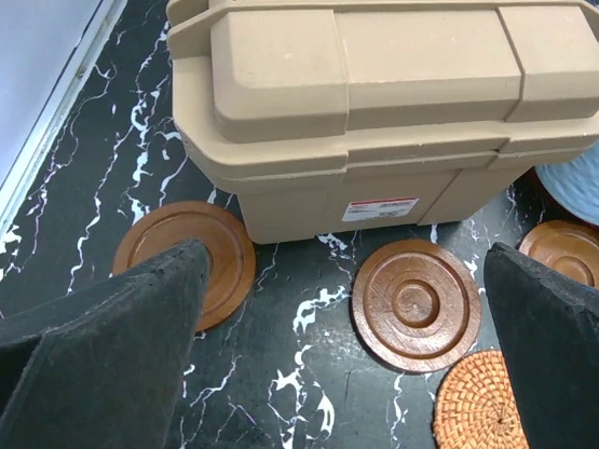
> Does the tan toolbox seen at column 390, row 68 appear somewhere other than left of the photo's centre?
yes
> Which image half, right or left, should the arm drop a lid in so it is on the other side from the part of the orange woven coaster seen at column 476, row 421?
left
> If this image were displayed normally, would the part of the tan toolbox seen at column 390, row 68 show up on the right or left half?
right
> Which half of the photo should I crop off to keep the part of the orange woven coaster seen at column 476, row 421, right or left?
left
